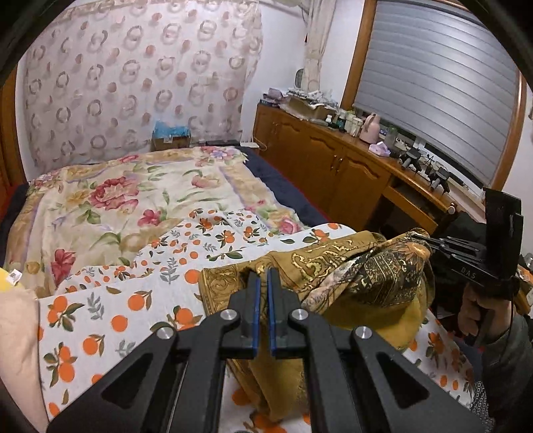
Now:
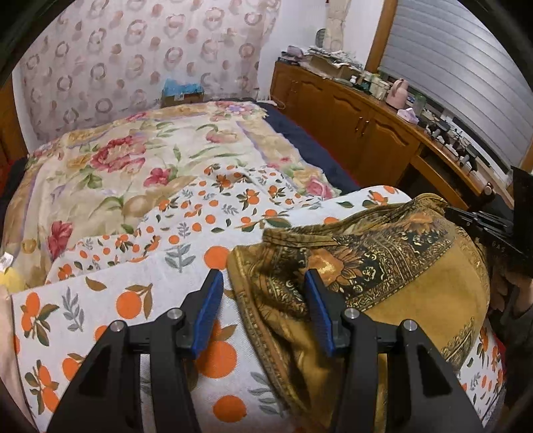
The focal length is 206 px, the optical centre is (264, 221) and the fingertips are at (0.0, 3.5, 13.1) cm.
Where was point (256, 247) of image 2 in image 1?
[215, 269]
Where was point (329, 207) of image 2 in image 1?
[273, 244]
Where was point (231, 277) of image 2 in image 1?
[200, 287]
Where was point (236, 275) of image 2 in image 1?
[202, 286]
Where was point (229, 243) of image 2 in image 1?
[200, 267]
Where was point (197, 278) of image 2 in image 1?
[180, 288]
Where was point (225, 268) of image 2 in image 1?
[197, 282]
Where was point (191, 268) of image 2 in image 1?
[176, 282]
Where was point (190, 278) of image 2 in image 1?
[175, 287]
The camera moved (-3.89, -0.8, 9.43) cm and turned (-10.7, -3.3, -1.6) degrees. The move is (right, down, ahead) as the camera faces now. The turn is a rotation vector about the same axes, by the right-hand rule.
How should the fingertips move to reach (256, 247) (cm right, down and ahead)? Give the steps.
Same point in image 1: (215, 269)
Lens distortion: too large to triangulate
Depth by eye: about 15.2 cm
Right of the camera = (x - centre x) * depth / focal length = (256 - 264) * 15.2 / 206 = -0.6 cm
Down from the camera = (y - centre y) * depth / focal length = (247 - 221) * 15.2 / 206 = 1.9 cm
Offset = (right, down, depth) - fingertips = (-0.6, 1.9, 15.2) - (0.0, 3.5, 13.1) = (-0.6, -1.6, 2.1) cm
Between the fingers? no
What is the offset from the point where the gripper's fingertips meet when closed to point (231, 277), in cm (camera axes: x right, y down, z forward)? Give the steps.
Same point in image 1: (200, 287)
Lens distortion: too large to triangulate
Depth by eye: about 13.8 cm
Right of the camera: about -2.3 cm
Down from the camera: about 3.9 cm
Offset = (right, down, depth) - fingertips = (-2.3, 3.9, 13.8) - (0.0, 3.5, 13.1) = (-2.3, 0.4, 0.7) cm
Between the fingers? maybe
